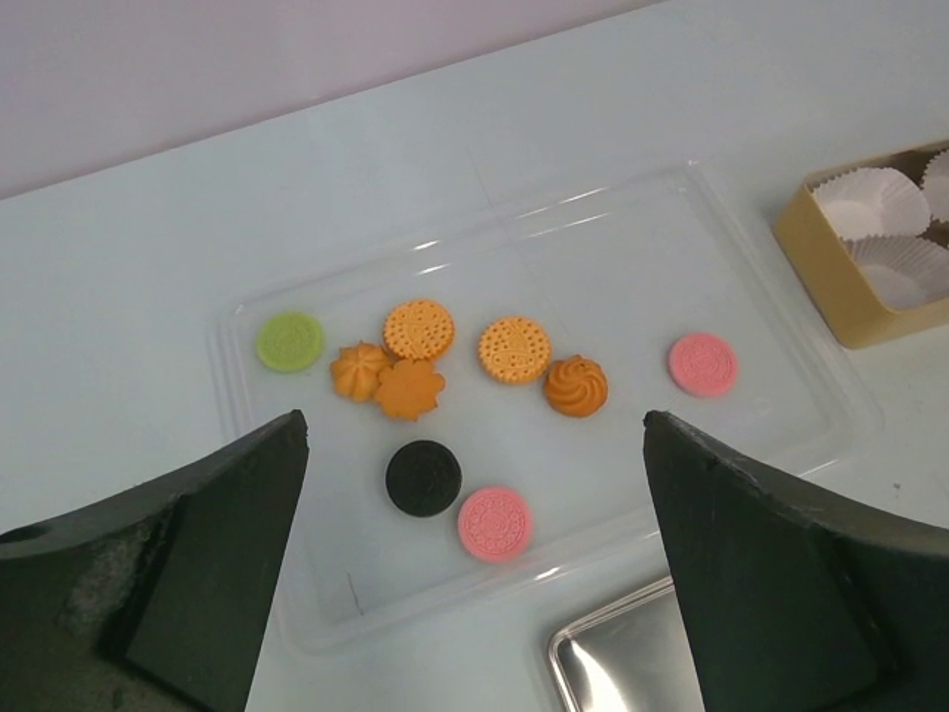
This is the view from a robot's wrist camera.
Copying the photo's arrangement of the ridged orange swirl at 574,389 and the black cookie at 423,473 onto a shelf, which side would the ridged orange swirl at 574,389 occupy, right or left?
Right.
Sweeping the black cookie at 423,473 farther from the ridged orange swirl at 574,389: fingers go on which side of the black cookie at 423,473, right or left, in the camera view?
Right.
